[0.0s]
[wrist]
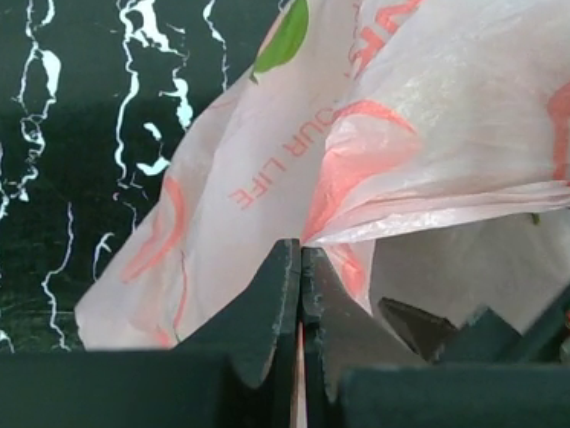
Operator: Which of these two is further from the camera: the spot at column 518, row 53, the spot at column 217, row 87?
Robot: the spot at column 217, row 87
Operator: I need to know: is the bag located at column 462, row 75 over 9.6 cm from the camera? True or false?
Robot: true
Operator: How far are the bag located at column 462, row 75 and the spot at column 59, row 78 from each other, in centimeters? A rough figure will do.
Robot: 24 cm
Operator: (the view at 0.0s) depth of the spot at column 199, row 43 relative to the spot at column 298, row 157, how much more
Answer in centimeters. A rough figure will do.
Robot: 17 cm
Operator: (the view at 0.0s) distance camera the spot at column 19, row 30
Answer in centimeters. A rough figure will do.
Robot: 33 cm
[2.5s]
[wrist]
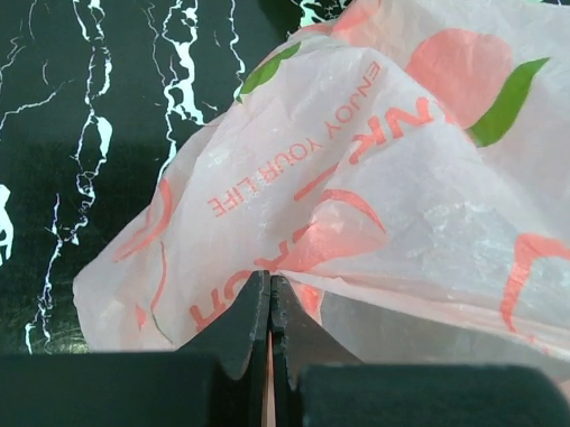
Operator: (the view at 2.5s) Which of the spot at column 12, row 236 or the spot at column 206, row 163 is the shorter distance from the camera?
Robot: the spot at column 206, row 163
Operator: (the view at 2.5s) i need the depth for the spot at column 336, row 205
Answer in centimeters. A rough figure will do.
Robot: 16 cm
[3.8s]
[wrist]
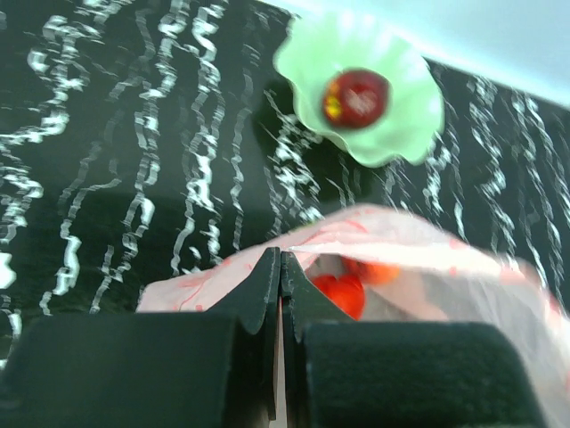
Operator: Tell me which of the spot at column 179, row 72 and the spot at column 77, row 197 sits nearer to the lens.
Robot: the spot at column 77, row 197
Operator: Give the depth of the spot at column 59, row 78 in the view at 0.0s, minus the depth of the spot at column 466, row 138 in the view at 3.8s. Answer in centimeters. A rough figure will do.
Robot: -23 cm
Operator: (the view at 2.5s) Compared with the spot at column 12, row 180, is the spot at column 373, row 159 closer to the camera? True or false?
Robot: true
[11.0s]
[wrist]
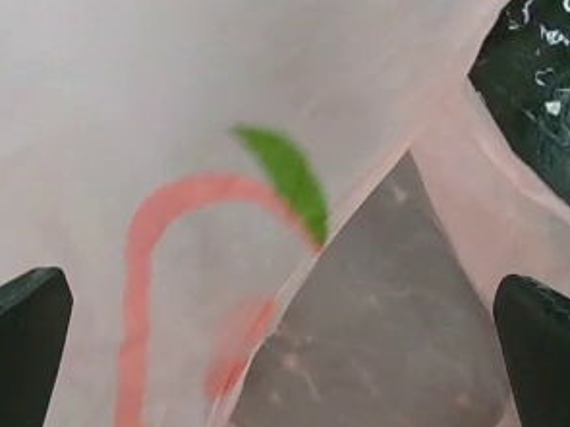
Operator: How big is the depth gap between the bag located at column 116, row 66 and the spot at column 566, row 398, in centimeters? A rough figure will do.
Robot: 10 cm
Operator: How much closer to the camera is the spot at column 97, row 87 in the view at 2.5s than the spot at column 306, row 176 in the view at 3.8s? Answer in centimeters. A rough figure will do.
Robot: 13 cm
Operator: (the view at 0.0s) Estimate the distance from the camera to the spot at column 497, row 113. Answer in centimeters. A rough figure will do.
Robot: 16 cm
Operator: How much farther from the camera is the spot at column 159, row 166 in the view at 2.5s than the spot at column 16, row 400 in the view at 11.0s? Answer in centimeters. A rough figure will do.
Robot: 16 cm
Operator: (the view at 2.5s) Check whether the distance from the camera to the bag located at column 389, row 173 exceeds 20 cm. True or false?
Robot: false
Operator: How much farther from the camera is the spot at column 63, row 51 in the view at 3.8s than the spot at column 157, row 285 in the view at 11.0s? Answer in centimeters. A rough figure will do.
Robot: 17 cm
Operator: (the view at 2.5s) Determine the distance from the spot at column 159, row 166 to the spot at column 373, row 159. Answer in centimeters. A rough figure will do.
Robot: 16 cm
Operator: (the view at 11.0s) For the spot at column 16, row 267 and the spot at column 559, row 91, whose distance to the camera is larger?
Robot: the spot at column 559, row 91
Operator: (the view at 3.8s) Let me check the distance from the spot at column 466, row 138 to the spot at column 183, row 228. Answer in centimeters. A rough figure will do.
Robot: 46 cm
